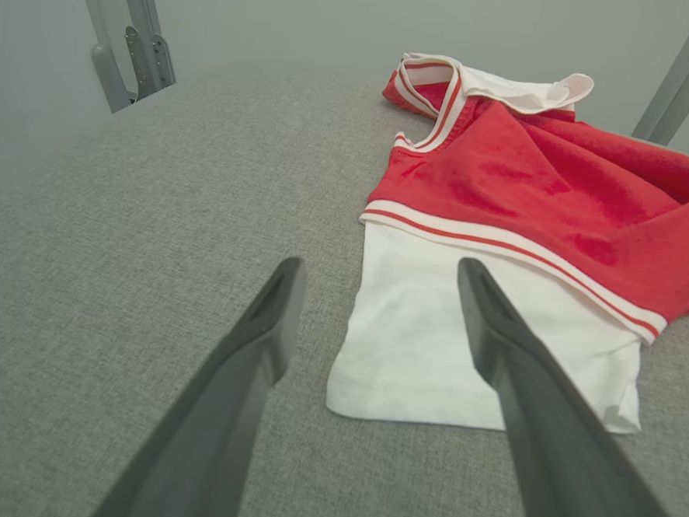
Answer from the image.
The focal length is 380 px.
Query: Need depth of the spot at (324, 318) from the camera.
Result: Its depth is about 7.0 inches.
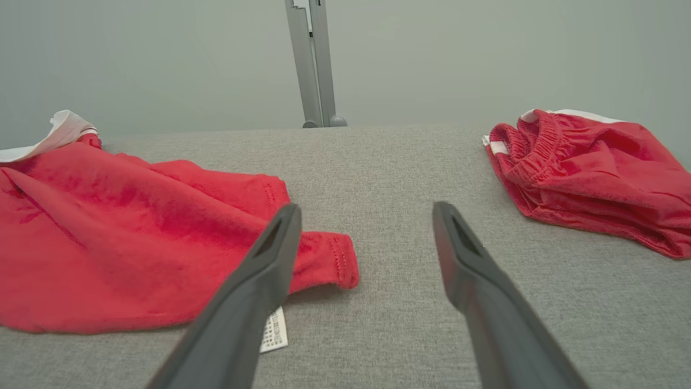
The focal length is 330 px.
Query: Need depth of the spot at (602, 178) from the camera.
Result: Its depth is about 8.4 inches.
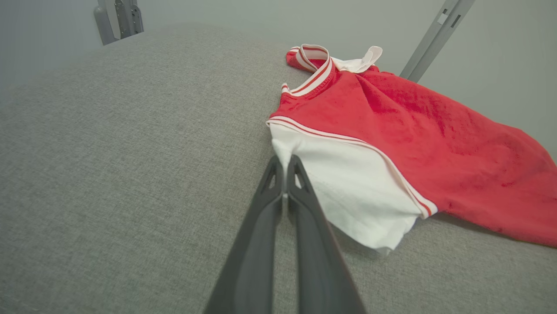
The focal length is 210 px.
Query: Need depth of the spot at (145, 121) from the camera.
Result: Its depth is about 7.5 inches.
